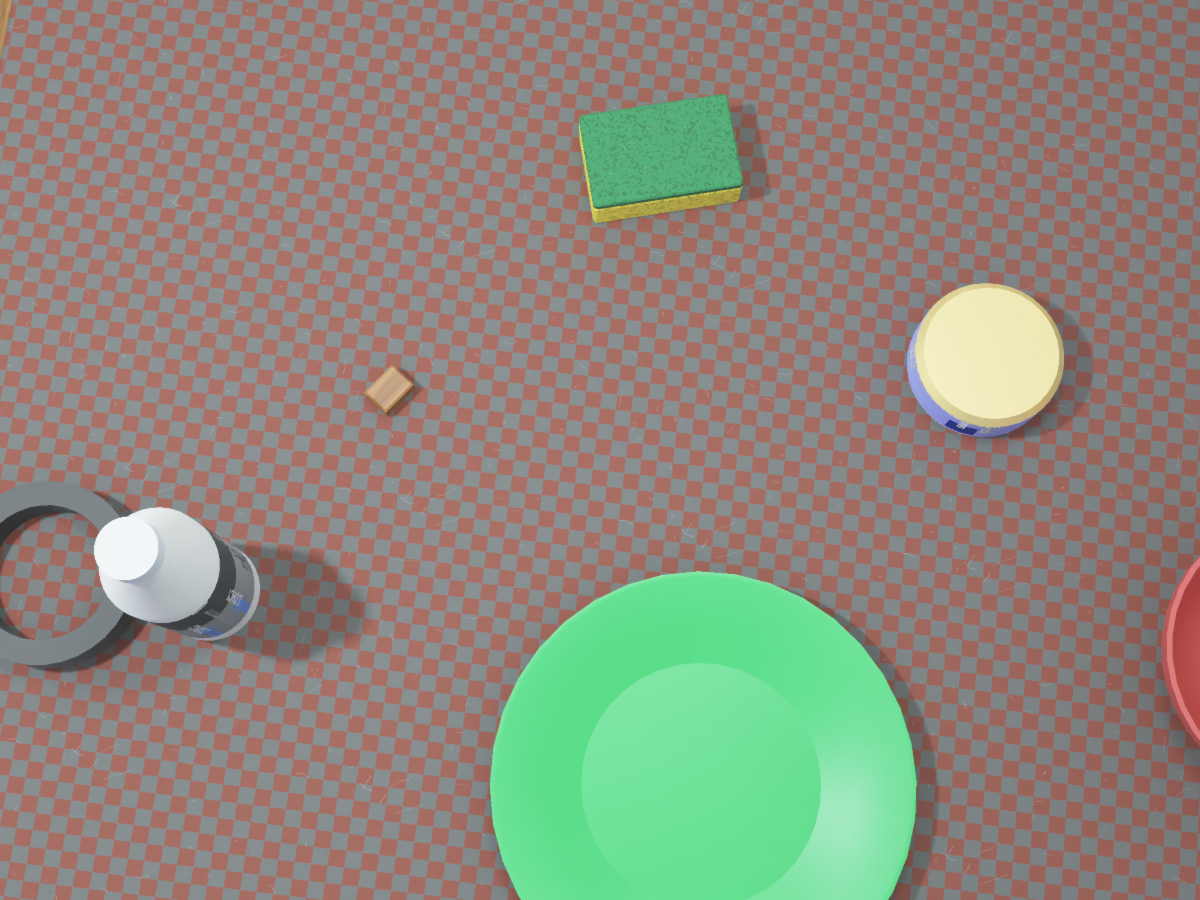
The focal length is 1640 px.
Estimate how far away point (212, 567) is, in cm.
82.1
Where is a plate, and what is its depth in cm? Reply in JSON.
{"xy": [702, 753], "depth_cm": 91.5}
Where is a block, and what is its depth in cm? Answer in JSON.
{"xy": [390, 390], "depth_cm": 94.9}
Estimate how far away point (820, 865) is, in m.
0.899
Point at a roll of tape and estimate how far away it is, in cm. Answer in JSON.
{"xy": [106, 614], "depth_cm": 91.0}
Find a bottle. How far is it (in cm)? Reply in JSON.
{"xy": [176, 574], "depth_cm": 79.6}
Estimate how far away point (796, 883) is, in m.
0.899
